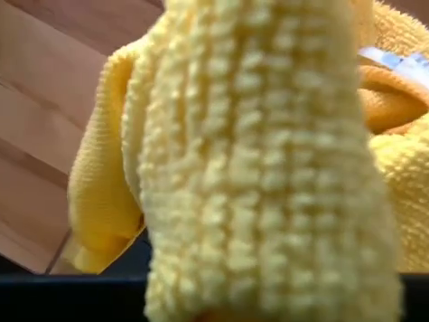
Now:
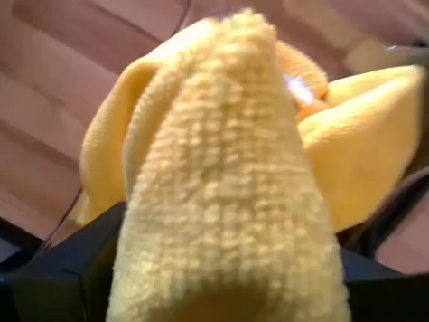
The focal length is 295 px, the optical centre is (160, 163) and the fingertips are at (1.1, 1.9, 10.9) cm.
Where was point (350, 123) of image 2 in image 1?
out of view
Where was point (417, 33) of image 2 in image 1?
out of view
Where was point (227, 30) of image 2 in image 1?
out of view
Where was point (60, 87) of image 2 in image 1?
[51, 84]
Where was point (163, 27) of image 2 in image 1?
out of view
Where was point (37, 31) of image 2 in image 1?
[19, 11]
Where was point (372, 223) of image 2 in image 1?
out of view
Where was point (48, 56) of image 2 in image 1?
[34, 43]
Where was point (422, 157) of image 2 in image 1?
out of view
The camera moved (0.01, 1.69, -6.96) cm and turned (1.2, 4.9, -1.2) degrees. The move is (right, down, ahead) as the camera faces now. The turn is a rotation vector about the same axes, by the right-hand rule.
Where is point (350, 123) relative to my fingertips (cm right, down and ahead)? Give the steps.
Match in image 1: out of view, so can't triangulate
Estimated depth ≈ 13.6 cm
Right of the camera ≈ 8.9 cm
Down from the camera ≈ -1.9 cm
Offset = (right, down, depth) - fingertips = (8.9, -1.9, 13.6) - (1.1, 1.9, 10.9) = (7.8, -3.8, 2.7) cm
If I closed now, would that point be between the fingertips? no
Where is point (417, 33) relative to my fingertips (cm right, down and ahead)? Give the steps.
Match in image 1: out of view, so can't triangulate
Estimated depth ≈ 22.9 cm
Right of the camera ≈ 20.2 cm
Down from the camera ≈ -10.2 cm
Offset = (right, down, depth) - fingertips = (20.2, -10.2, 22.9) - (1.1, 1.9, 10.9) = (19.1, -12.1, 12.0) cm
If I closed now, would that point be between the fingertips? no
